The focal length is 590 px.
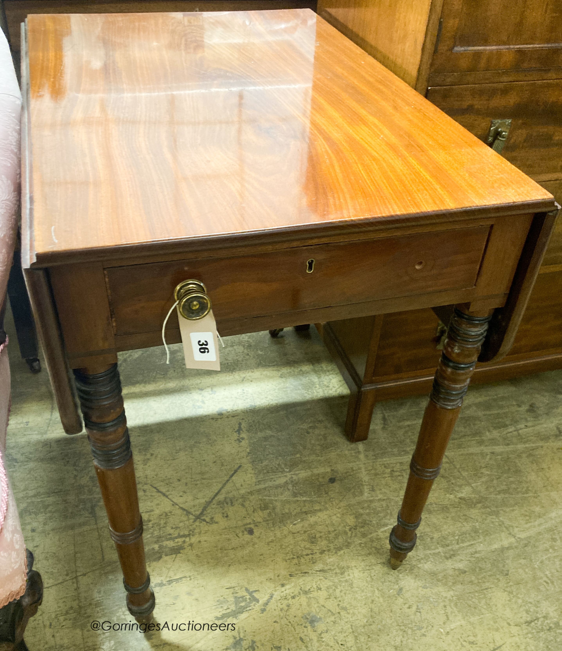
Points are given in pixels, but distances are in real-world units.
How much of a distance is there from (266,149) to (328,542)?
865mm

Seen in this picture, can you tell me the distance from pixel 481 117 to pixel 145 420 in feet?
3.57

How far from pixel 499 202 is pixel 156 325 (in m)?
0.48

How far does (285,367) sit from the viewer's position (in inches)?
69.9

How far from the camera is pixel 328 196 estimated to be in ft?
2.59

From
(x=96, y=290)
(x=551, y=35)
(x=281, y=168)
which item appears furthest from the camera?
(x=551, y=35)

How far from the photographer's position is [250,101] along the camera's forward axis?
40.8 inches

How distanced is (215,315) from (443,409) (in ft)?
1.56

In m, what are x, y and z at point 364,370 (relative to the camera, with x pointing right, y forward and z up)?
(0.20, 1.44, -0.11)

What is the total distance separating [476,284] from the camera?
2.89 feet

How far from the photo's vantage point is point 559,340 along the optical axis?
5.33 feet

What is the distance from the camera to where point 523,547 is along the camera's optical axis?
1.32 metres

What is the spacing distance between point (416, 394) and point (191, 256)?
1.03 meters

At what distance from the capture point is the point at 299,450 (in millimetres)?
1521

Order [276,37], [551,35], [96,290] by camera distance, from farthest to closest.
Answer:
[276,37]
[551,35]
[96,290]

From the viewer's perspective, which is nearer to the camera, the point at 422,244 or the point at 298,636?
the point at 422,244

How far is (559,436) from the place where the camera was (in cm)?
159

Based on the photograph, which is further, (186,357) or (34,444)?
(34,444)

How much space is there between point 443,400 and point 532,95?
2.06 ft

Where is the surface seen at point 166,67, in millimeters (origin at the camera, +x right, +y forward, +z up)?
(-226, 1168, 507)

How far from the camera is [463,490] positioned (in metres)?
1.44

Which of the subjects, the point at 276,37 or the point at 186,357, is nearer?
the point at 186,357

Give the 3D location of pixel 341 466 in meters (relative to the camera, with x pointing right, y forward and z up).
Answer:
(0.15, 1.49, -0.35)
